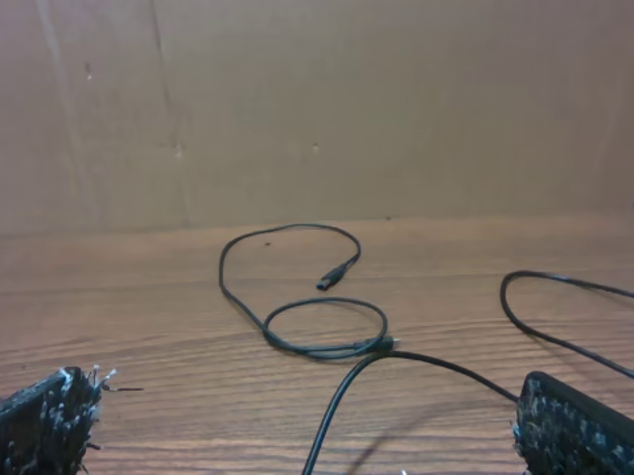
Camera distance of the spot at (75, 162) in cm?
60.2

Estimate the distance between the camera and the spot at (349, 153). [cm]
60.0

distance camera the spot at (352, 359)
[cm]
36.8

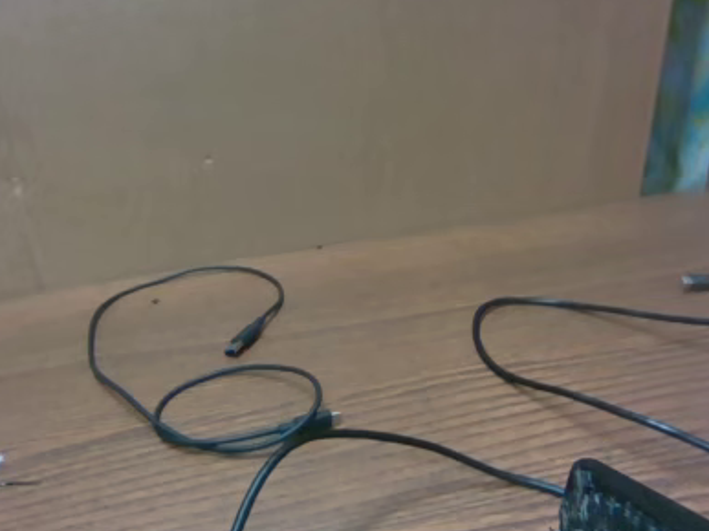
Camera distance of the spot at (268, 141) in cm?
59.1

Estimate the distance between the camera and the spot at (279, 396). [cm]
41.2

distance camera the spot at (178, 13)
[cm]
52.7

